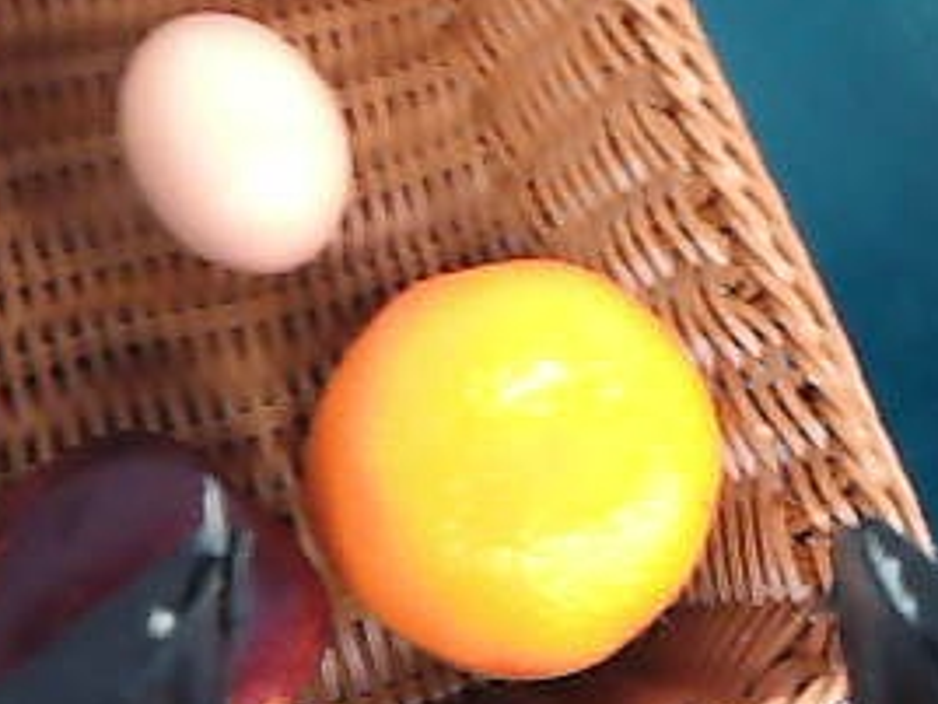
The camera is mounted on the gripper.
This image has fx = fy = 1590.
Q1. how wide would u say the orange fruit at (516,439) is
I need it in m. Answer in JSON.
A1. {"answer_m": 0.074}

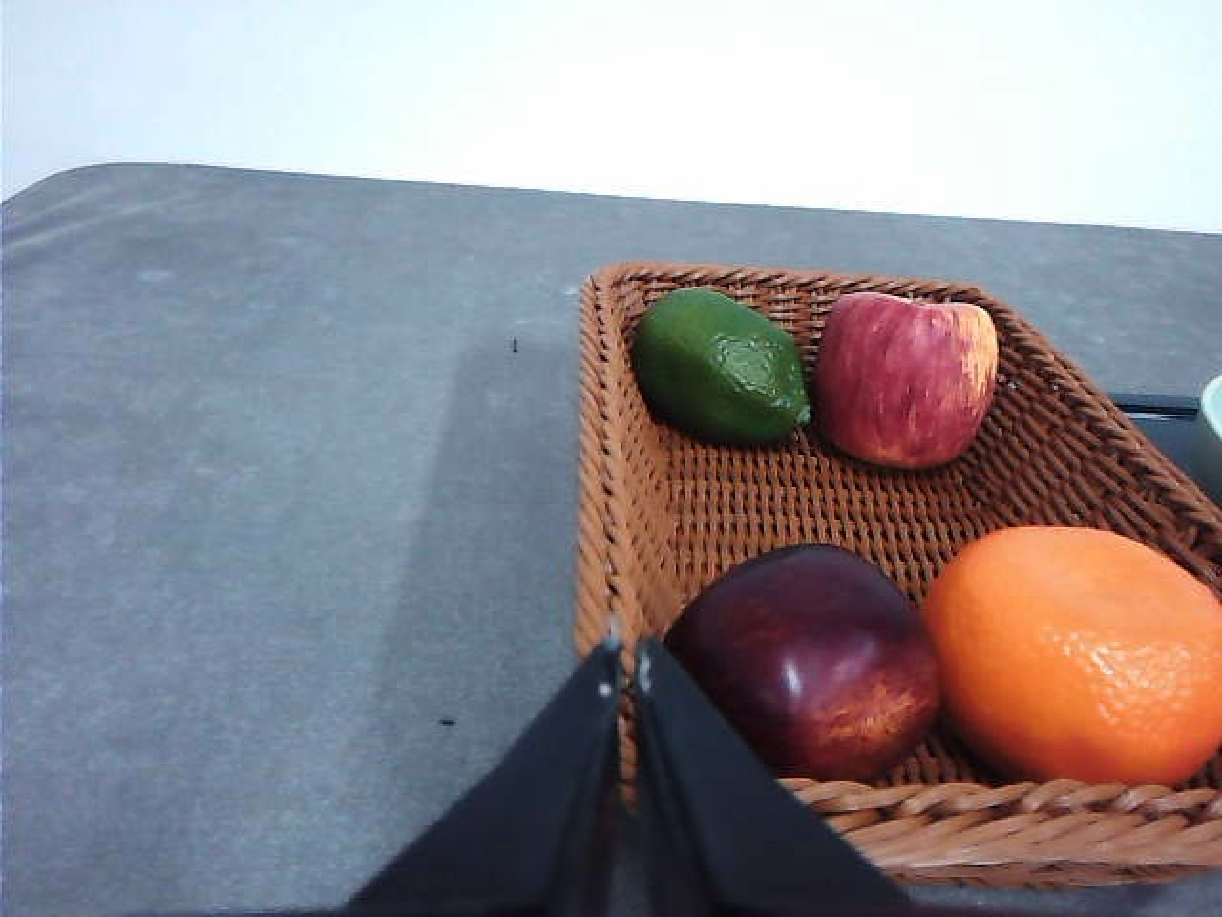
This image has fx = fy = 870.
Q2. how wide would u say the apple at (905,367) is
I need it in m. Answer in JSON.
A2. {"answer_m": 0.068}

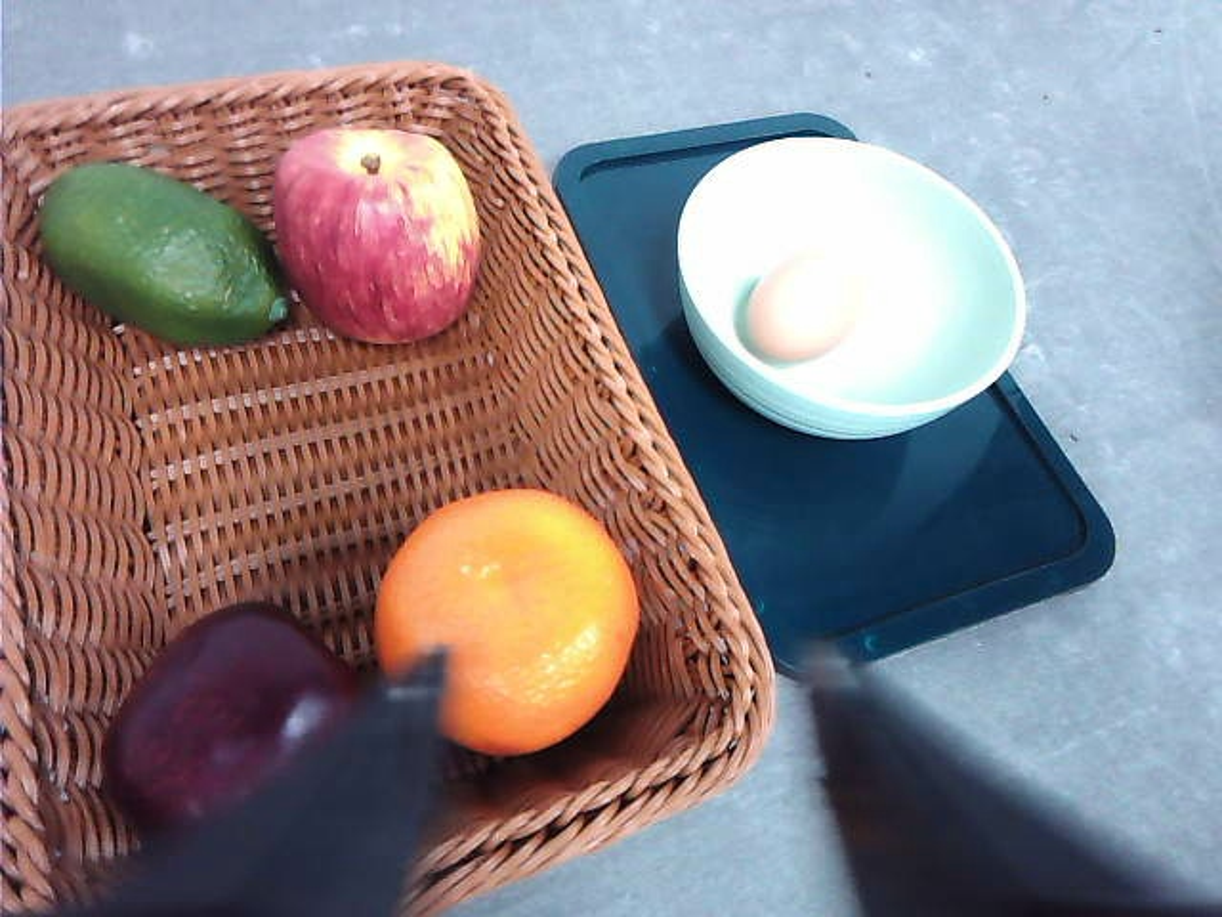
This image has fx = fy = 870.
Q3. how wide would u say the green fruit at (167,258) is
I need it in m. Answer in JSON.
A3. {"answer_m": 0.052}

